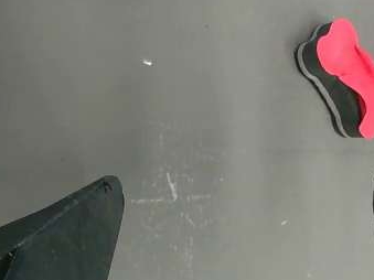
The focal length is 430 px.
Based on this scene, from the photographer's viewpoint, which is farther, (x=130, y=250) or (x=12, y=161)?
(x=130, y=250)

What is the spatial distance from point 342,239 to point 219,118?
0.122 m

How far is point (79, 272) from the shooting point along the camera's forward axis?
0.117m

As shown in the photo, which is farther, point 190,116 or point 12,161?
point 190,116

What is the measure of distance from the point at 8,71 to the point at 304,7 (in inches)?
6.57

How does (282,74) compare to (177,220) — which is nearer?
(177,220)

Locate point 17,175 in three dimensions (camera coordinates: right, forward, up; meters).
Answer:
(-0.067, 0.182, -0.014)

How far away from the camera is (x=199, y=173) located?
221 millimetres

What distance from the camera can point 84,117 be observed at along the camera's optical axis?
193 mm

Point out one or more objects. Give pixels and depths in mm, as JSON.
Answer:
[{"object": "eraser", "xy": [347, 80], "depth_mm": 242}]

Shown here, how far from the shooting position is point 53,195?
7.40 inches

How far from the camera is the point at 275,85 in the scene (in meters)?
0.242

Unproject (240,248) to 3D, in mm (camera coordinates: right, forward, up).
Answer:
(29, 233, -59)

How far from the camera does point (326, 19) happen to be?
261mm

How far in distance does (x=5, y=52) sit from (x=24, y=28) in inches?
0.50

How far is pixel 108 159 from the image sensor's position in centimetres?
19.9

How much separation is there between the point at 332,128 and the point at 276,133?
0.047m

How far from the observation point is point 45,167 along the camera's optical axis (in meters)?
0.186
